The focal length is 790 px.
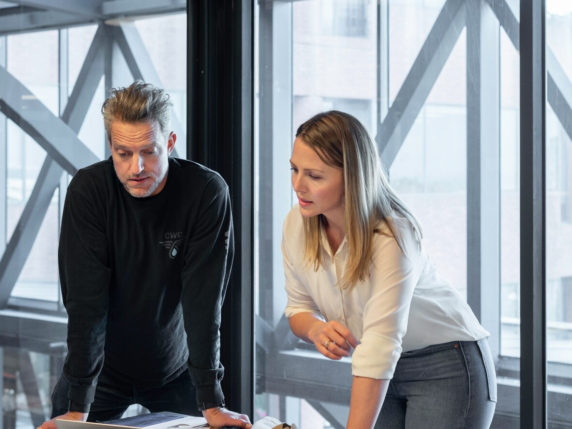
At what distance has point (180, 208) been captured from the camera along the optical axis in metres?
2.13

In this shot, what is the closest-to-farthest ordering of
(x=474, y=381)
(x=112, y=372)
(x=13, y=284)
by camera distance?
(x=474, y=381) < (x=112, y=372) < (x=13, y=284)

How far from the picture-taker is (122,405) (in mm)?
2254

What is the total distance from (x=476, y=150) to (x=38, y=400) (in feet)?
5.71

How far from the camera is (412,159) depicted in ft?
8.91

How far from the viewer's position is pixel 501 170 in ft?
8.24

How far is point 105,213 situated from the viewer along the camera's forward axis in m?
2.07

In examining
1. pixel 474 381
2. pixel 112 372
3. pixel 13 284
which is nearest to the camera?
pixel 474 381

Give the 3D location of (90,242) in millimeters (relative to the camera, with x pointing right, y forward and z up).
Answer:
(-504, 2029, -73)

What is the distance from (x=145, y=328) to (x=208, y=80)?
1302mm

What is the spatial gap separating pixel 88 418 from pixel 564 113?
5.40 feet

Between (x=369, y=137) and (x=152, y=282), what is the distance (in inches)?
28.5

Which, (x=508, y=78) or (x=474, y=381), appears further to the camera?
(x=508, y=78)

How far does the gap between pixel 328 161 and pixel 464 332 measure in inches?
21.1

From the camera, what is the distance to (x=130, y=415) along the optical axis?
3212 millimetres

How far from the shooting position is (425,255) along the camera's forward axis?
1916 mm

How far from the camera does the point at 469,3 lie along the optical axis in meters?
2.57

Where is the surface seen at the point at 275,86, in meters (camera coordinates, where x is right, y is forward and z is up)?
(-0.04, 3.09, 0.50)

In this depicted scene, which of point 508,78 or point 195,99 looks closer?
point 508,78

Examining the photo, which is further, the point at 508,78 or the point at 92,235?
the point at 508,78

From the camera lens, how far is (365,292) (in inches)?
71.8

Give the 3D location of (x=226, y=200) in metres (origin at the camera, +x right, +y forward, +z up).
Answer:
(-0.16, 2.16, 0.04)

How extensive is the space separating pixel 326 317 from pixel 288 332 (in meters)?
1.11
